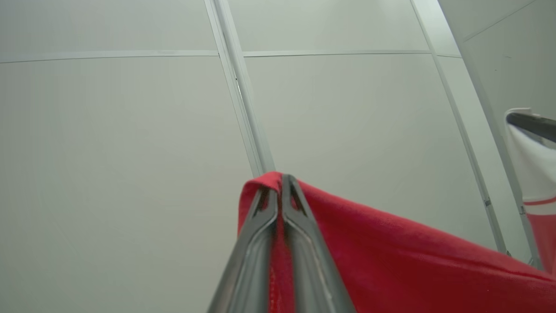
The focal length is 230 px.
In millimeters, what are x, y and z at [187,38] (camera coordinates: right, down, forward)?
(-229, -298, 589)

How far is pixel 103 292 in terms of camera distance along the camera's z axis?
1.401 feet

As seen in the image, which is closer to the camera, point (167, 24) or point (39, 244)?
point (39, 244)

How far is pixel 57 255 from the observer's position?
41.2cm

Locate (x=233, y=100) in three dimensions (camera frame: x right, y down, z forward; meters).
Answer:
(-0.114, -0.144, 0.603)

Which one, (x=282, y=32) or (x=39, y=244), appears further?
(x=282, y=32)

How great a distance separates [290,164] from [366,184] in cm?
25.3

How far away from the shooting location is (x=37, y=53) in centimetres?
45.5

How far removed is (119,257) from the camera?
0.45 m

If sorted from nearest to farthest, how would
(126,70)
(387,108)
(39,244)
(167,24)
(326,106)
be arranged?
(39,244) → (126,70) → (167,24) → (326,106) → (387,108)

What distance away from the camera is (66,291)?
40.4 centimetres

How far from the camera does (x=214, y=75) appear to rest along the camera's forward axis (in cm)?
59.6

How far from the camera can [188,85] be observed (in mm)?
568

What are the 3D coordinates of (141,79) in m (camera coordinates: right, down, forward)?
(-0.311, -0.177, 0.531)

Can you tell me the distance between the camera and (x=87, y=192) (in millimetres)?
453

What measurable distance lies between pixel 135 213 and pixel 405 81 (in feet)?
3.11

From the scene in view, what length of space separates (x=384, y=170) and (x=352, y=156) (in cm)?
12.9

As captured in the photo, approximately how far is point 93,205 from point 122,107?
212 mm

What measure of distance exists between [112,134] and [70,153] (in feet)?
0.27

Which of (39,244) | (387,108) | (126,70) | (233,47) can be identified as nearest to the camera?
(39,244)

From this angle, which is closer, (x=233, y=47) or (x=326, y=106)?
(x=233, y=47)

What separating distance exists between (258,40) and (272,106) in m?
0.21

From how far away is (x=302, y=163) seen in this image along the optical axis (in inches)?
24.91
